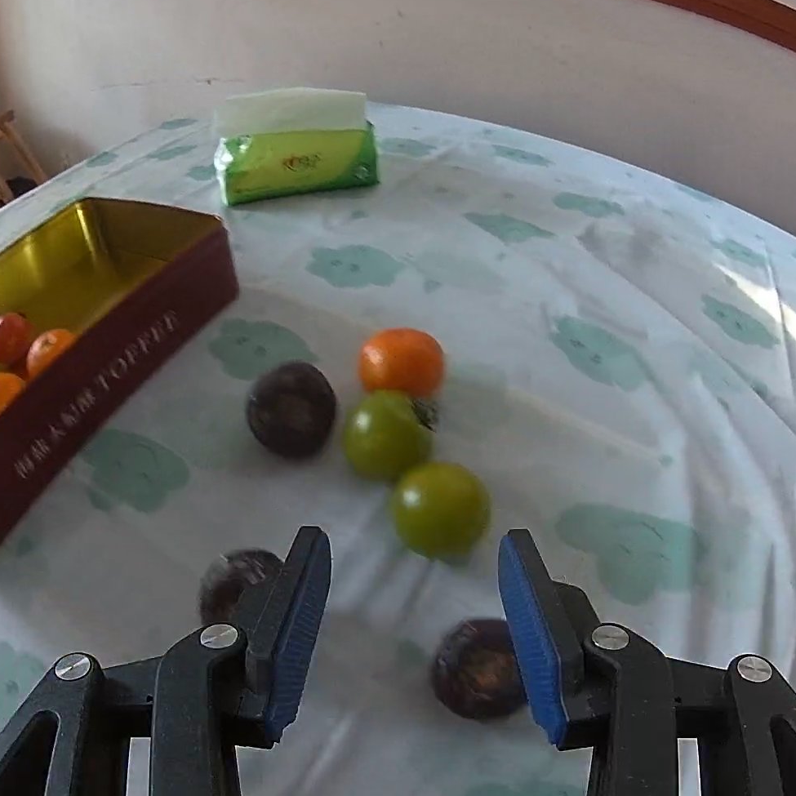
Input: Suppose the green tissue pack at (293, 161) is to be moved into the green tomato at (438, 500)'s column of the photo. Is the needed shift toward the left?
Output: No
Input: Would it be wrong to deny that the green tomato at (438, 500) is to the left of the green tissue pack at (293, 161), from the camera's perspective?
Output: No
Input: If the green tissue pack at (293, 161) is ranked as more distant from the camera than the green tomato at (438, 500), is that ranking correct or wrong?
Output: Correct
